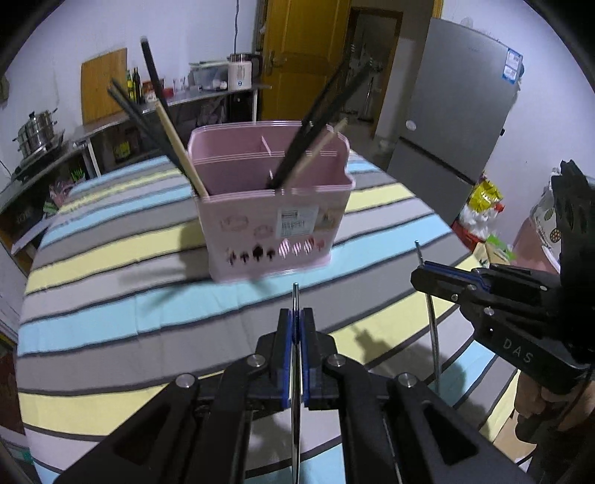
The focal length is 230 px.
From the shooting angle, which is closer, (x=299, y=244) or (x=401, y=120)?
(x=299, y=244)

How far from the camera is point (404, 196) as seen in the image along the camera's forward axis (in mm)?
389

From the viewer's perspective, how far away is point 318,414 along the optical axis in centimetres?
16.4

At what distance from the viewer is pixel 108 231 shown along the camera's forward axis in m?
0.26

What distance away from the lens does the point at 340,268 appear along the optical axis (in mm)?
270

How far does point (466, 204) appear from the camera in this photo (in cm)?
101.8

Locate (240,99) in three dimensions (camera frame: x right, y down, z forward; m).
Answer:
(-0.385, -1.110, 1.327)

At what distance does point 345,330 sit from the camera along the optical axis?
0.723 ft

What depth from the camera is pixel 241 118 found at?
1392mm

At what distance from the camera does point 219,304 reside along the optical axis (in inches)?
8.75

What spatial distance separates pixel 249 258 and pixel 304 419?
0.16m

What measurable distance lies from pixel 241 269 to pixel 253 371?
0.17 metres

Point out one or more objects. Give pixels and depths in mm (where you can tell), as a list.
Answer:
- round table (93, 290)
- yellow door (298, 56)
- pink utensil basket (275, 223): 204 mm
- thin metal chopstick (296, 294)
- fridge (457, 123): 727 mm

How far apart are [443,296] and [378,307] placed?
0.381 ft

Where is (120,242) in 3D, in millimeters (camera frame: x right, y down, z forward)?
(-243, -18, 252)

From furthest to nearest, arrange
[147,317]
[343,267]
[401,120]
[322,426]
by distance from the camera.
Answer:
[401,120], [343,267], [147,317], [322,426]

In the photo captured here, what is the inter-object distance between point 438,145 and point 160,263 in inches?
47.41
